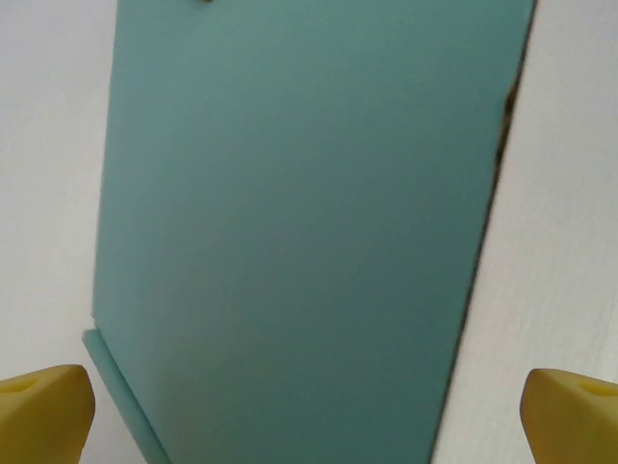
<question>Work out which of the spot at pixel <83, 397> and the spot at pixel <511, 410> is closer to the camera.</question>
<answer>the spot at pixel <83, 397></answer>
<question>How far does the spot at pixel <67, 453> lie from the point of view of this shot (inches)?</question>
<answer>3.4 inches</answer>
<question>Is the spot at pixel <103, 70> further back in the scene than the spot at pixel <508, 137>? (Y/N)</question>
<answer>Y</answer>
